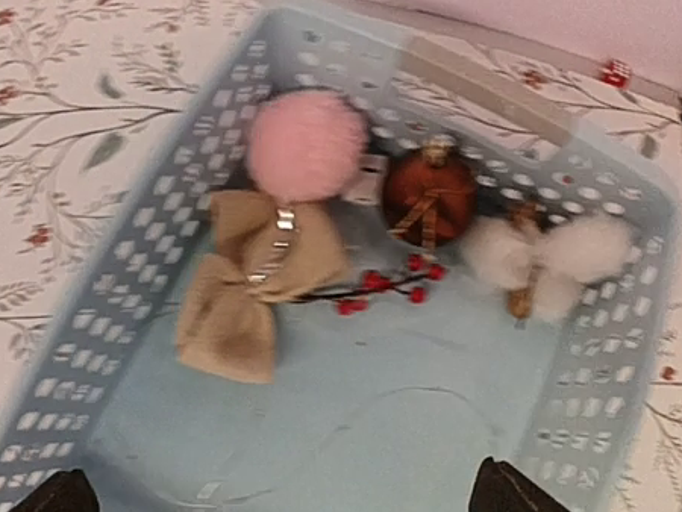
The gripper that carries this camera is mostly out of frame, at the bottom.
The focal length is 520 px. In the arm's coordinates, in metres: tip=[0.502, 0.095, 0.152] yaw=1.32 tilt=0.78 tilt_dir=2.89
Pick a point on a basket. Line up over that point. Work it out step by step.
Basket: at (135, 270)
Going straight down, the gripper lands at: (282, 449)
Gap right in the image ≈ -0.057 m
Gap up in the image ≈ 0.074 m
Image right, in the arm's axes = (cos(yaw), sin(yaw)) = (cos(1.32), sin(1.32)) = (0.248, 0.969)
Image up, in the arm's axes = (-sin(yaw), cos(yaw)) = (-0.969, 0.248)
Move = gap right × image right + gap up × image up = -0.057 × (0.248, 0.969) + 0.074 × (-0.969, 0.248) = (-0.086, -0.037) m
New position = tip + move = (0.502, 0.095) + (-0.086, -0.037) = (0.416, 0.058) m
Distance to move = √((-0.086)² + (-0.037)²) = 0.094 m
Lined up before moving (within 0.02 m)? 0.094 ≥ 0.02, so no
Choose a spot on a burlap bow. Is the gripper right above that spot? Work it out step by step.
Burlap bow: at (256, 277)
Going straight down, the gripper lands at: (282, 449)
Gap right in the image ≈ -0.009 m
Gap up in the image ≈ 0.078 m
Image right, in the arm's axes = (cos(yaw), sin(yaw)) = (cos(1.32), sin(1.32)) = (0.248, 0.969)
Image up, in the arm's axes = (-sin(yaw), cos(yaw)) = (-0.969, 0.248)
Move = gap right × image right + gap up × image up = -0.009 × (0.248, 0.969) + 0.078 × (-0.969, 0.248) = (-0.078, 0.011) m
New position = tip + move = (0.502, 0.095) + (-0.078, 0.011) = (0.424, 0.106) m
Distance to move = √((-0.078)² + 0.011²) = 0.079 m
Lined up (within 0.02 m)? 0.079 ≥ 0.02, so no
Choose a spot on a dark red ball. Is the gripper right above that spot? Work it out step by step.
Dark red ball: at (429, 187)
Going straight down, the gripper lands at: (282, 449)
Gap right in the image ≈ 0.071 m
Gap up in the image ≈ 0.113 m
Image right, in the arm's axes = (cos(yaw), sin(yaw)) = (cos(1.32), sin(1.32)) = (0.248, 0.969)
Image up, in the arm's axes = (-sin(yaw), cos(yaw)) = (-0.969, 0.248)
Move = gap right × image right + gap up × image up = 0.071 × (0.248, 0.969) + 0.113 × (-0.969, 0.248) = (-0.092, 0.097) m
New position = tip + move = (0.502, 0.095) + (-0.092, 0.097) = (0.410, 0.192) m
Distance to move = √((-0.092)² + 0.097²) = 0.134 m
Lined up (within 0.02 m)? 0.134 ≥ 0.02, so no
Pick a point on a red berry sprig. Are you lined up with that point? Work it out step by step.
Red berry sprig: at (385, 285)
Going straight down, the gripper lands at: (282, 449)
Gap right in the image ≈ 0.053 m
Gap up in the image ≈ 0.076 m
Image right, in the arm's axes = (cos(yaw), sin(yaw)) = (cos(1.32), sin(1.32)) = (0.248, 0.969)
Image up, in the arm's axes = (-sin(yaw), cos(yaw)) = (-0.969, 0.248)
Move = gap right × image right + gap up × image up = 0.053 × (0.248, 0.969) + 0.076 × (-0.969, 0.248) = (-0.060, 0.070) m
New position = tip + move = (0.502, 0.095) + (-0.060, 0.070) = (0.442, 0.165) m
Distance to move = √((-0.060)² + 0.070²) = 0.092 m
Lined up (within 0.02 m)? 0.092 ≥ 0.02, so no
